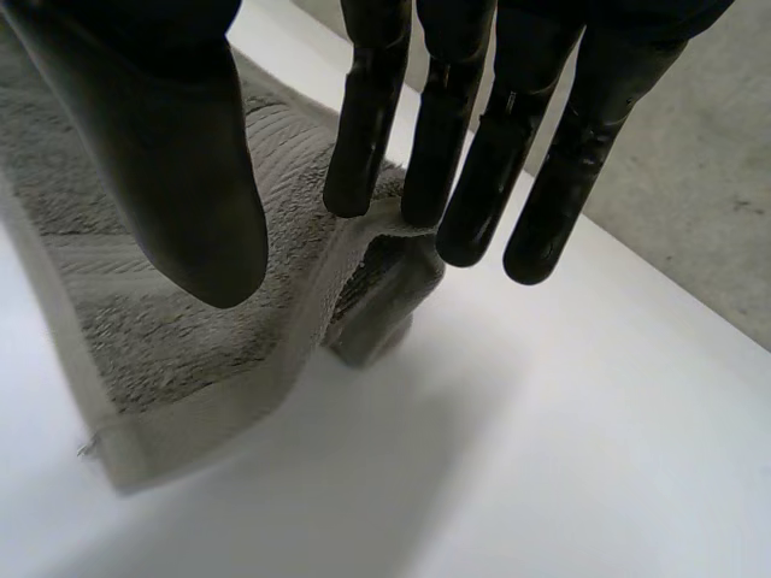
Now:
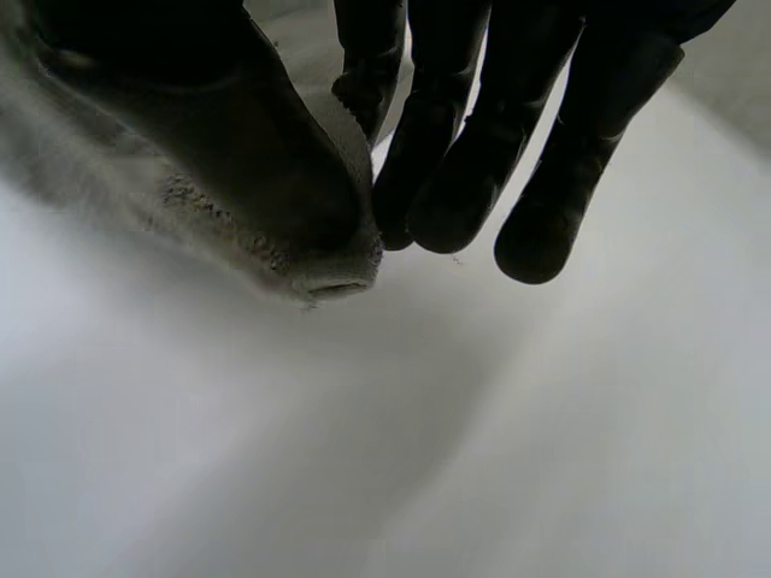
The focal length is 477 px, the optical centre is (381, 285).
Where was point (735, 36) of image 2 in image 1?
[675, 201]
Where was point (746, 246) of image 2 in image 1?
[748, 391]
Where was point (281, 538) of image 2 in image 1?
out of view
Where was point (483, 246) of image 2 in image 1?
[528, 388]
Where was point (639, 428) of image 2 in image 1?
out of view
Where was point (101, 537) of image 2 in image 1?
out of view
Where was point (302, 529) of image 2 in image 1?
out of view
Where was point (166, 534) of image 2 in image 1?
out of view
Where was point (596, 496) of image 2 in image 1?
out of view
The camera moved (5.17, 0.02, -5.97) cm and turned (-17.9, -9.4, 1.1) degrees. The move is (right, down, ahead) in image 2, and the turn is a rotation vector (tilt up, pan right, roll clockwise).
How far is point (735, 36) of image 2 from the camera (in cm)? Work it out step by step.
Same point in image 1: (675, 201)
Lens distortion: small
Without the rotation = (675, 201) rotated by (17.9, 9.4, -1.1) degrees = (842, -2)
Disparity in x = 842 - 735 = 107 px
Pixels from centre = 842 - 381 = 461 px
Depth = (focal length * move right - pixels from centre * move ahead) / disparity = (477 * 5.17 - 461 * (-5.97)) / 107 = (2466.09 - (-2752.17)) / 107 = 5218.26 / 107 = 48.8 cm
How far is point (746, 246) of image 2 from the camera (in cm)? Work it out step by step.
Same point in image 1: (748, 391)
Lens distortion: small
Without the rotation = (748, 391) rotated by (17.9, 9.4, -1.1) degrees = (883, 236)
Disparity in x = 883 - 746 = 137 px
Pixels from centre = 883 - 381 = 502 px
Depth = (focal length * move right - pixels from centre * move ahead) / disparity = (477 * 5.17 - 502 * (-5.97)) / 137 = (2466.09 - (-2996.94)) / 137 = 5463.03 / 137 = 39.9 cm
